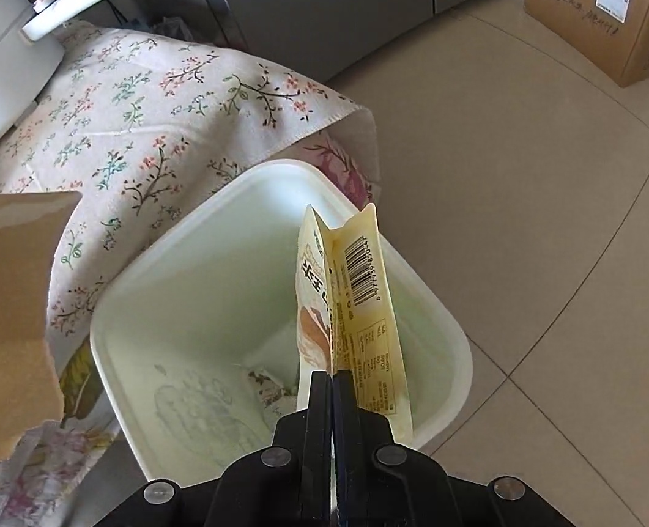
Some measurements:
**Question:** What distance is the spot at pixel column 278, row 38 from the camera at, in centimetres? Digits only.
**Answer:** 47.4

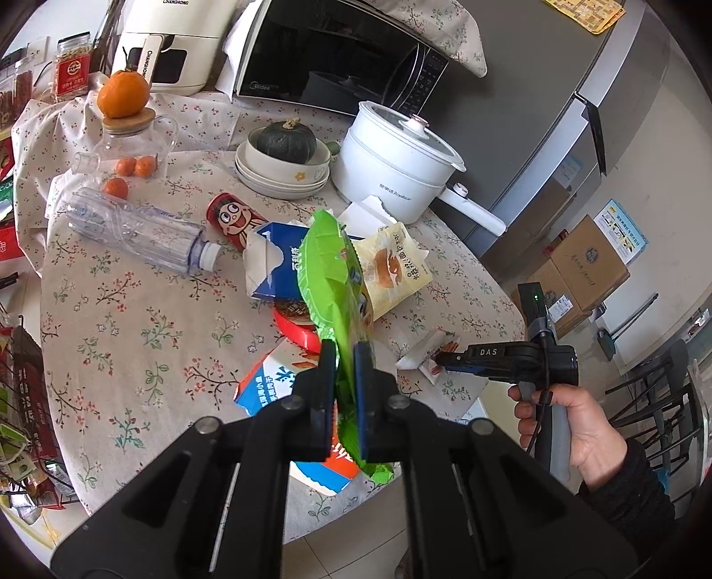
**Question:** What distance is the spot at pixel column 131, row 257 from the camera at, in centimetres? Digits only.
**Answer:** 26.0

